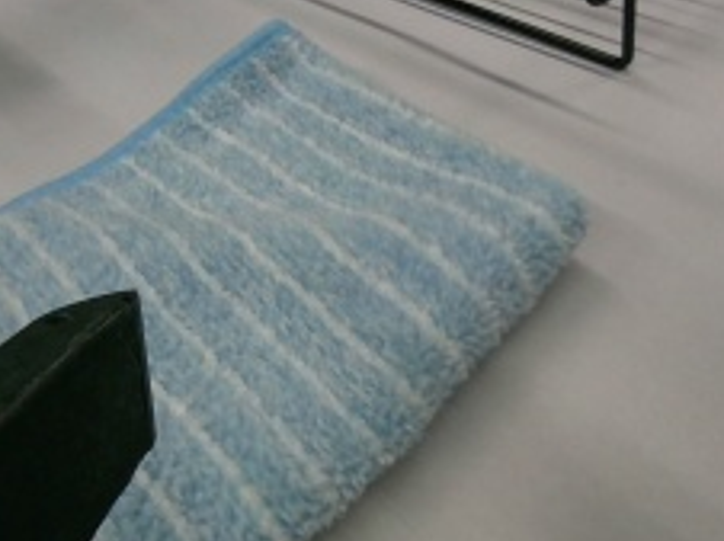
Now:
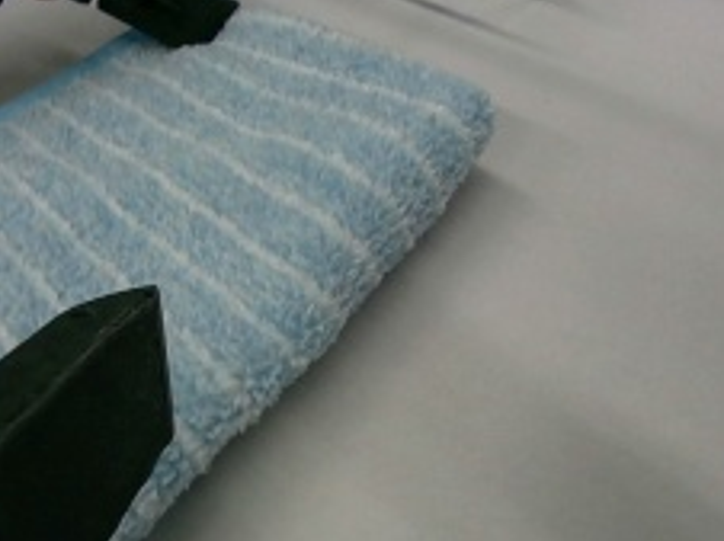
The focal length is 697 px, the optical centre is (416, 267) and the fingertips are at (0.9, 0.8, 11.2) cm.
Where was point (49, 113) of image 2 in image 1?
[135, 175]
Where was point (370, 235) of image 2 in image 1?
[463, 336]
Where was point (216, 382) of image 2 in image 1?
[307, 477]
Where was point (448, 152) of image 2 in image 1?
[546, 257]
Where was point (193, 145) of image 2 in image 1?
[282, 214]
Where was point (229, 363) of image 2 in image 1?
[320, 458]
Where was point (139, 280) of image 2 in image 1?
[226, 355]
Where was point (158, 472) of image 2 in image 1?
out of view
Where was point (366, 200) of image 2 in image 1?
[463, 300]
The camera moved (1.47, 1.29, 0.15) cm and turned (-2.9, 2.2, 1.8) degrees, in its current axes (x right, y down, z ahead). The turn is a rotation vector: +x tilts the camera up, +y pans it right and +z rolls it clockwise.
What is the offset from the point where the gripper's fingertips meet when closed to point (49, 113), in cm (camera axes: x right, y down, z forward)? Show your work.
In image 1: (135, 175)
Lens distortion: small
With the camera's turn undone = (135, 175) rotated by (2.9, -2.2, -1.8) degrees = (98, 147)
Shift in x = 98 − 49 = 49 px
Pixels from centre = 98 − 416 = -318 px
Depth = (focal length × move right − pixels from centre × move ahead) ÷ shift = (697 × 1.47 − (-318) × 0.15) ÷ 49 = (1024.59 − (-47.7)) ÷ 49 = 1072.29 ÷ 49 = 21.9 cm
Right of the camera = (x − centre x) × depth ÷ focal length = (49 − 416) × 21.9 ÷ 697 = -11.5 cm
Down from the camera = (y − centre y) × depth ÷ focal length = (113 − 267) × 21.9 ÷ 697 = -4.8 cm
Offset = (right, down, depth) − fingertips = (-11.5, -4.8, 21.9) − (0.9, 0.8, 11.2) = (-12.4, -5.6, 10.7) cm
Would the fingertips close on that exact spot? no
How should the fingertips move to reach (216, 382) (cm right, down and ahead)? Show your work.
In image 1: (307, 477)
Lens distortion: small
With the camera's turn undone = (307, 477) rotated by (2.9, -2.2, -1.8) degrees = (287, 444)
Shift in x = 287 − 216 = 71 px
Pixels from centre = 287 − 416 = -129 px
Depth = (focal length × move right − pixels from centre × move ahead) ÷ shift = (697 × 1.47 − (-129) × 0.15) ÷ 71 = (1024.59 − (-19.35)) ÷ 71 = 1043.94 ÷ 71 = 14.7 cm
Right of the camera = (x − centre x) × depth ÷ focal length = (216 − 416) × 14.7 ÷ 697 = -4.2 cm
Down from the camera = (y − centre y) × depth ÷ focal length = (382 − 267) × 14.7 ÷ 697 = 2.4 cm
Offset = (right, down, depth) − fingertips = (-4.2, 2.4, 14.7) − (0.9, 0.8, 11.2) = (-5.1, 1.6, 3.5) cm
Would the fingertips close on that exact spot? no
